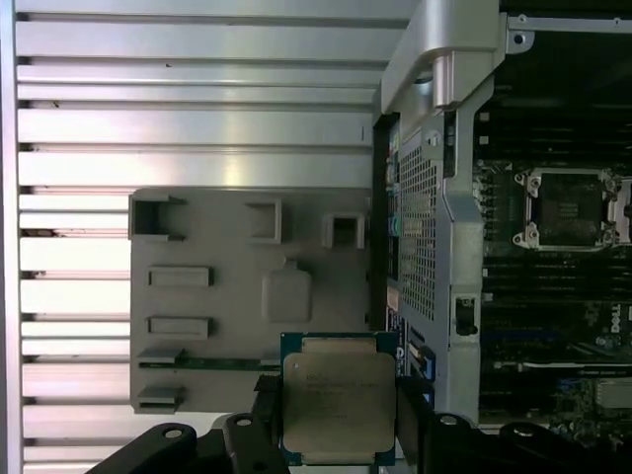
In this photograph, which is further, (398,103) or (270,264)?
(270,264)

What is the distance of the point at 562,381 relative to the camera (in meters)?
0.356

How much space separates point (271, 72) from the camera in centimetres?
36.3

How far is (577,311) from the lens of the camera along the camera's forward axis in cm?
35.9

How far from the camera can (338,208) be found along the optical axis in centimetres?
36.3

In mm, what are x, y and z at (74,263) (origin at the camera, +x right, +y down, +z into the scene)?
(-226, 20, 363)

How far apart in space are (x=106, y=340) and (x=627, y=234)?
0.495 meters

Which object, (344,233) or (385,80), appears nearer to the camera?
(385,80)

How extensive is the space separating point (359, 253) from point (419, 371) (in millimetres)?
137

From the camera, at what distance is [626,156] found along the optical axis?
13.91 inches

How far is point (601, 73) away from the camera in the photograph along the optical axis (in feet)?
0.887

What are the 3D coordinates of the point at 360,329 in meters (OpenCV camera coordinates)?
(0.043, 0.083, 0.370)

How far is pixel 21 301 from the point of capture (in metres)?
0.363

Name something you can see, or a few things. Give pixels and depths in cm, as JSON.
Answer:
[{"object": "bare CPU socket", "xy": [571, 209], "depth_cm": 35.3}, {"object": "grey parts fixture", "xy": [228, 297], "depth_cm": 36.2}]

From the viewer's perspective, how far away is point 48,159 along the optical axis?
1.180ft

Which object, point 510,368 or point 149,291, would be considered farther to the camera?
point 149,291

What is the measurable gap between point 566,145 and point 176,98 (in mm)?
361

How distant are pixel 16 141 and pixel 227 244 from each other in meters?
0.219
